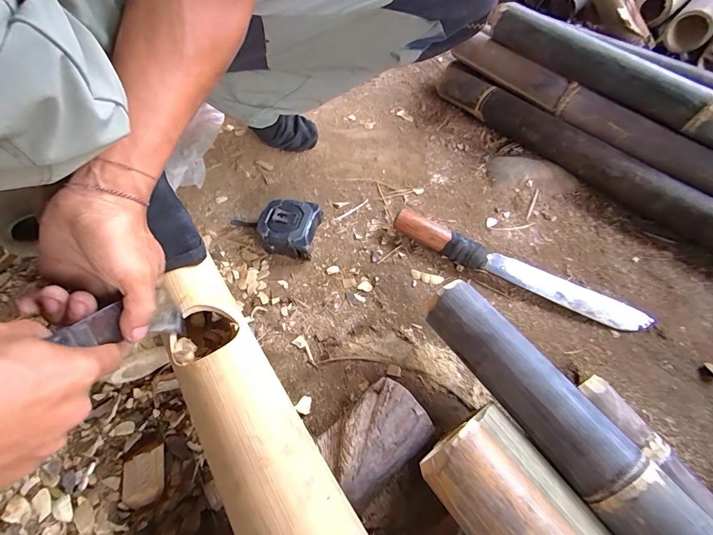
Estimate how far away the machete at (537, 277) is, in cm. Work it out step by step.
Opposite edges: (394, 219), (645, 328)
True size ~ 37.2 cm
Size in the image = sqrt((645 - 394)**2 + (328 - 219)**2) = 274 px
Focal length ~ 350 px
Distance = focal length * true size / size in the image = 350 * 37.2 / 274 = 47.5 cm
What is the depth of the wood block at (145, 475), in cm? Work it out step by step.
Opposite edges: (162, 442), (128, 507)
True size ~ 7.2 cm
Size in the image = sqrt((162 - 128)**2 + (507 - 442)**2) = 73 px
Distance = focal length * true size / size in the image = 350 * 7.2 / 73 = 34.5 cm
